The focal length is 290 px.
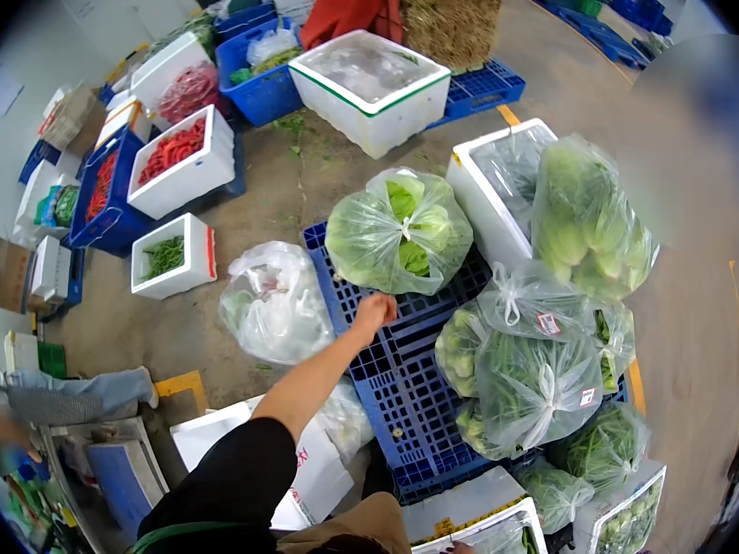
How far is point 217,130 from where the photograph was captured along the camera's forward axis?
3.505 ft

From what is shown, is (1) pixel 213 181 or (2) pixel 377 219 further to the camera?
(1) pixel 213 181

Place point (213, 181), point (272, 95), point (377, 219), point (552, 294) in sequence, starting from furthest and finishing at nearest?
point (272, 95), point (213, 181), point (377, 219), point (552, 294)

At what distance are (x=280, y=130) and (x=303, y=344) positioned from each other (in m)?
1.243

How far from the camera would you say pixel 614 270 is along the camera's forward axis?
0.483 meters

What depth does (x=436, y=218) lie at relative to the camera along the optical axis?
783 millimetres

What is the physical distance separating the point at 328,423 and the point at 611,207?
1027 millimetres

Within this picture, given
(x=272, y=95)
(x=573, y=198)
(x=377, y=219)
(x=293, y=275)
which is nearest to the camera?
(x=573, y=198)

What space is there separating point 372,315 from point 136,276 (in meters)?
1.368

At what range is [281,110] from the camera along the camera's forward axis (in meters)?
1.405

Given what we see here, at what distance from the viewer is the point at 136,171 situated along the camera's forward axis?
3.410 feet

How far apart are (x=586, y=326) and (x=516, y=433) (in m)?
0.329

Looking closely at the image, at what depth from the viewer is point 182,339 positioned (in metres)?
1.259

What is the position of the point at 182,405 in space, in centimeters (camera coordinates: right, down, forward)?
(-99.1, 68.0, 115.5)

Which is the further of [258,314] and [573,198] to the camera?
[258,314]

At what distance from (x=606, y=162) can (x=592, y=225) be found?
0.193 metres

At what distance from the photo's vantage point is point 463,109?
133.4cm

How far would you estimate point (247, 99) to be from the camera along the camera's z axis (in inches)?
48.98

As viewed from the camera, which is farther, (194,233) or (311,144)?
(311,144)

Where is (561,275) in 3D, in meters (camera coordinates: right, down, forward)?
(0.463, -0.005, 0.575)

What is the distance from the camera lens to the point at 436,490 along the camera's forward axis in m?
0.842

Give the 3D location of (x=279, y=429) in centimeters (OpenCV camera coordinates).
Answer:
(-10.9, 18.4, 29.7)

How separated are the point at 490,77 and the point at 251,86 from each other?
1.399 m
